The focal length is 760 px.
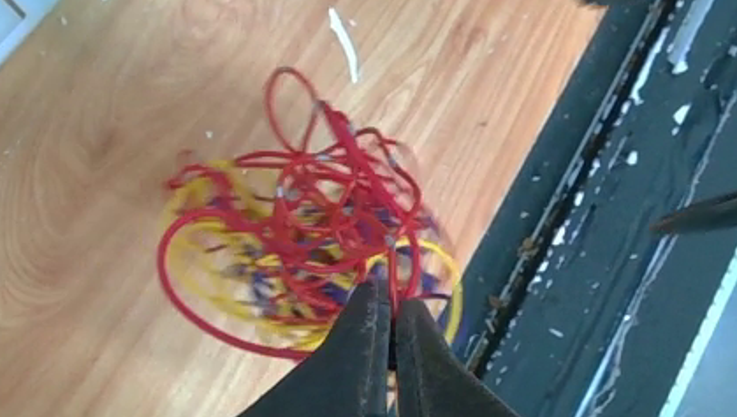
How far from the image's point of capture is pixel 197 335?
0.323 metres

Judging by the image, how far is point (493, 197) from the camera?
0.379 metres

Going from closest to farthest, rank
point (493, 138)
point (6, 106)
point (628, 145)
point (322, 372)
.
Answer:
point (322, 372)
point (6, 106)
point (493, 138)
point (628, 145)

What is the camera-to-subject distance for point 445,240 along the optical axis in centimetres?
36.9

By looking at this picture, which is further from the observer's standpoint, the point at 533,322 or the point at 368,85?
the point at 533,322

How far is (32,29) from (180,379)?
0.149 metres

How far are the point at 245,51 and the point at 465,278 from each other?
0.152m

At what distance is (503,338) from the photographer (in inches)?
15.24

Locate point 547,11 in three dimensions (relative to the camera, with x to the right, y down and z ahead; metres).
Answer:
(0.092, -0.101, 0.386)

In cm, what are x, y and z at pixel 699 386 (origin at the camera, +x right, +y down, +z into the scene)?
(19.4, 10.4, 43.8)

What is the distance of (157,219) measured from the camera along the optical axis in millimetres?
314

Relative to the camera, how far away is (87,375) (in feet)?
1.006

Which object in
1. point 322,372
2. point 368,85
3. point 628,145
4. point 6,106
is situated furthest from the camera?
point 628,145

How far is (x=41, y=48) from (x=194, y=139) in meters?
0.067

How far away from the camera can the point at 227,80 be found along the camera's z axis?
1.058 ft

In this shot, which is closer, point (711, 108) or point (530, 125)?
point (530, 125)

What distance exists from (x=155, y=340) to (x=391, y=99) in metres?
0.149

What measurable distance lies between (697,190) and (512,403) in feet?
0.541

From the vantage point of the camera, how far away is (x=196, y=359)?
32.4cm

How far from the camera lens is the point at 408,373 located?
0.100 metres

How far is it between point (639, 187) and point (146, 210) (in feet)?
0.861

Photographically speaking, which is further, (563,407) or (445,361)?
(563,407)

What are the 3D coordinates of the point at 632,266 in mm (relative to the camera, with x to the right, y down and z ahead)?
(147, 32, 416)
